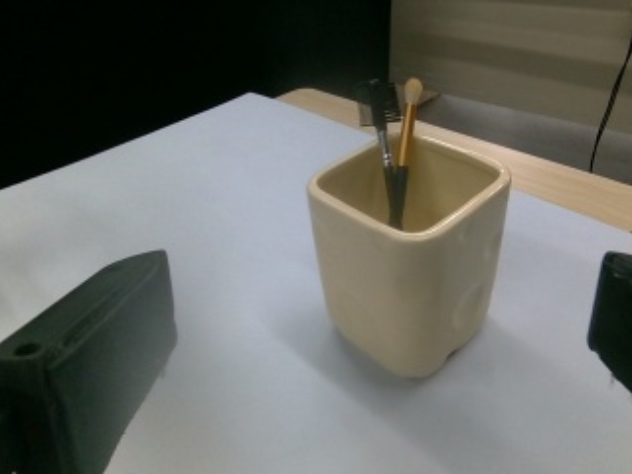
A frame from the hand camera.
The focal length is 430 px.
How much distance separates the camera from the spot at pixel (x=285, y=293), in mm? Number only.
315
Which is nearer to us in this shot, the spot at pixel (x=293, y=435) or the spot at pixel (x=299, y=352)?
spot at pixel (x=293, y=435)
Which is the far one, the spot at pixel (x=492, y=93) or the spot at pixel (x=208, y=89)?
spot at pixel (x=492, y=93)
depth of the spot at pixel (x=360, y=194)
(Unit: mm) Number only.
251
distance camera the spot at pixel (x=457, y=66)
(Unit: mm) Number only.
1500
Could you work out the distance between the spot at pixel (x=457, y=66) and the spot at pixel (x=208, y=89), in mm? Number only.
965
